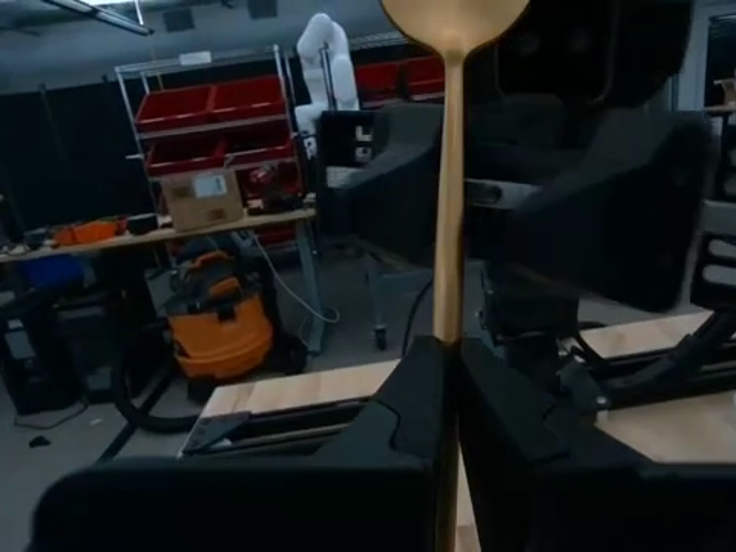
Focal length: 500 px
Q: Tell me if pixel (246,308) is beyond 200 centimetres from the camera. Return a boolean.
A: True
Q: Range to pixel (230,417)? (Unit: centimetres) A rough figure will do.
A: 59 centimetres.
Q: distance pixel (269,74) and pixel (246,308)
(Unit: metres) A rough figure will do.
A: 2.19 metres.
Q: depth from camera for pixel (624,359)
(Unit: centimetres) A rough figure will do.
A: 55 centimetres.
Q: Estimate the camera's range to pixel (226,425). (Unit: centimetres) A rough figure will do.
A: 57 centimetres.
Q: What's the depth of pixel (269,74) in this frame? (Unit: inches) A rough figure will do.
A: 152 inches.
